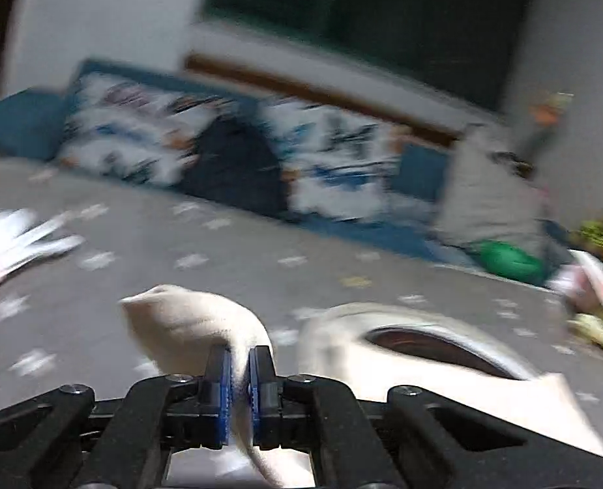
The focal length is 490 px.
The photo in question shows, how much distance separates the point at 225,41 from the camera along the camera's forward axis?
2.363 meters

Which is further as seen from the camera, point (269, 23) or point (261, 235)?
point (269, 23)

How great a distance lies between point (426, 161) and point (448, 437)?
2.189 m

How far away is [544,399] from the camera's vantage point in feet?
1.494

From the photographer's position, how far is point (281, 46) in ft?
7.952

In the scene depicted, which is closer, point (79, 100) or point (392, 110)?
point (79, 100)

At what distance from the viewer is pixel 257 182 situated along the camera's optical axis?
5.374 ft

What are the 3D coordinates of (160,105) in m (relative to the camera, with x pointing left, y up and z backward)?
(0.531, 0.533, -1.747)

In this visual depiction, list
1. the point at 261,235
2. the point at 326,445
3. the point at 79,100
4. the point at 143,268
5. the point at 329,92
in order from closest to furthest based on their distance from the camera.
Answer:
the point at 326,445 → the point at 143,268 → the point at 261,235 → the point at 79,100 → the point at 329,92

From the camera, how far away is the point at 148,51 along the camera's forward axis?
74.06 inches

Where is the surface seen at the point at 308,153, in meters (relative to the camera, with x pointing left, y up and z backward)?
(-0.029, 0.362, -1.915)

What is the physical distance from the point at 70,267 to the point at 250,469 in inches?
10.21

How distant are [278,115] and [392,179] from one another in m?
0.585

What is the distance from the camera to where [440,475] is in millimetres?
68

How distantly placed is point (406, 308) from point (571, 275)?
1.608 ft

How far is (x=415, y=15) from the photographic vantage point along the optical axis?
2.697 m

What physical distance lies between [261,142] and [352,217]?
49.1 cm

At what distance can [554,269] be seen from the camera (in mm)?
2084

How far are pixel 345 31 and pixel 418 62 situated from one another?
50.5 centimetres

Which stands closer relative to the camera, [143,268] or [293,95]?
[143,268]

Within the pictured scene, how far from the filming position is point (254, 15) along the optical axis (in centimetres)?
252.5

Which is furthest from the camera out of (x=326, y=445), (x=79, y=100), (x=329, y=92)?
(x=329, y=92)

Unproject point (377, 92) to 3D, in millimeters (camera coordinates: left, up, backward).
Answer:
(-435, 840, -2603)
